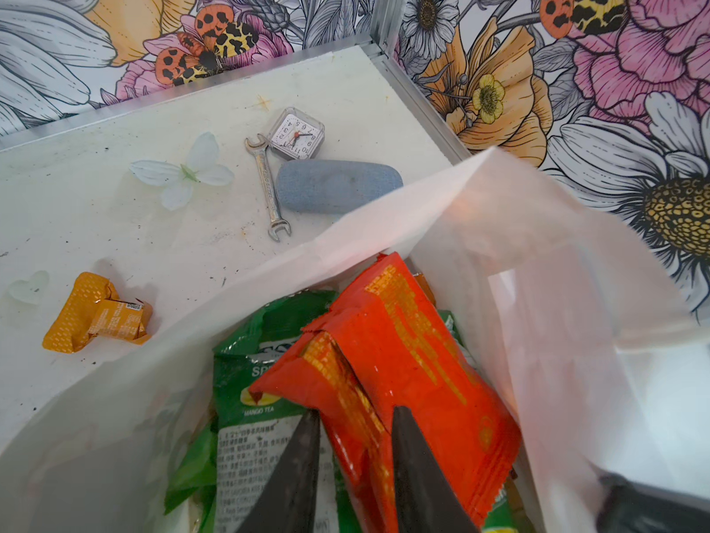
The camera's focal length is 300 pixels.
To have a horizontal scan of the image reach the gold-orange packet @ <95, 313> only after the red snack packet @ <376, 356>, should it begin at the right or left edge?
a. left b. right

b.

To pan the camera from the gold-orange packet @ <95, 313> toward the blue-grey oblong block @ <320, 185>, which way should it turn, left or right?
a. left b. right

b.

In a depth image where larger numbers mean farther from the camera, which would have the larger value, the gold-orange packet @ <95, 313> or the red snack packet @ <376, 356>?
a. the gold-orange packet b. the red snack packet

a.

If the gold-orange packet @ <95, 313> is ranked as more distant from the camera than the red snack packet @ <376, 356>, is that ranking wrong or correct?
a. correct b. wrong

a.

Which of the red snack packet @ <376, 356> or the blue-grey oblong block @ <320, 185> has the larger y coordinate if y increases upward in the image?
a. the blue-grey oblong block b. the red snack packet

a.

